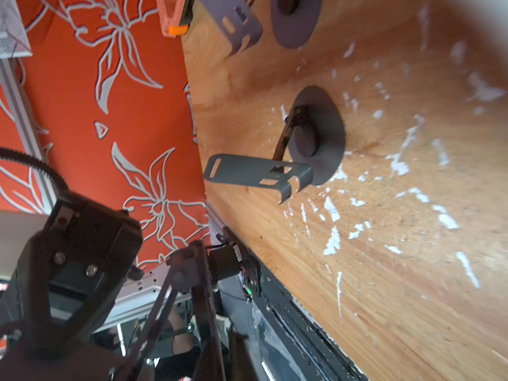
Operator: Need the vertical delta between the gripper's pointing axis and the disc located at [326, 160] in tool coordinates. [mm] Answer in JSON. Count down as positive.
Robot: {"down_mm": -18}
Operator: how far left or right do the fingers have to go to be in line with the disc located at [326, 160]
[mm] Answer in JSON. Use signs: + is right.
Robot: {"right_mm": 92}
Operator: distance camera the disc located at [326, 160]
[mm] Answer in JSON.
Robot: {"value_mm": 233}
